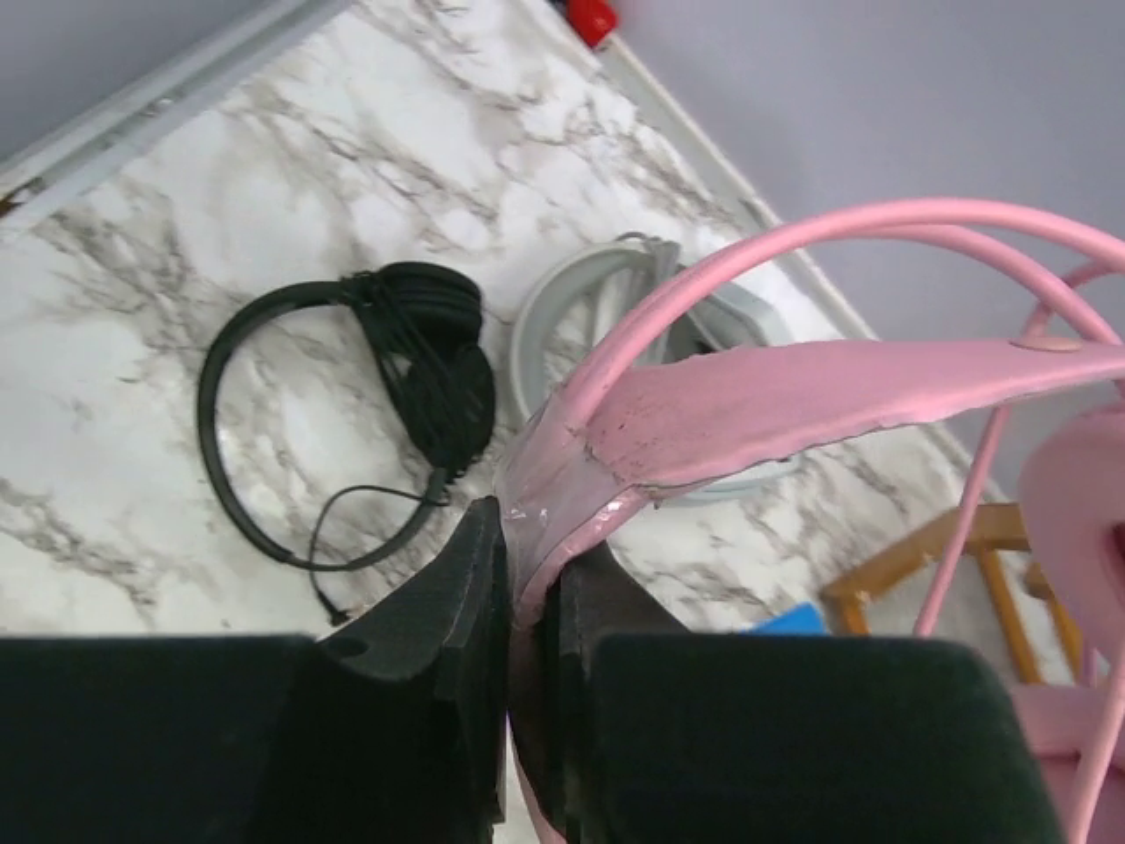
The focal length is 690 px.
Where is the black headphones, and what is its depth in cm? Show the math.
Pixel: (415, 308)
Edges: (201, 453), (495, 392)
Size in pixels = √((495 - 201)² + (453 - 392)²) = 300 px
Physical size ≈ 16.6 cm
Depth = focal length · physical size / size in pixels = 690 · 16.6 / 300 = 38.2 cm
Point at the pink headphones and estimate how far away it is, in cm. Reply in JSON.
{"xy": [626, 438], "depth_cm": 11.4}
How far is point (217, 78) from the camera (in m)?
0.420
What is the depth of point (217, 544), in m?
0.380
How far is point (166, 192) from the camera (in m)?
0.394
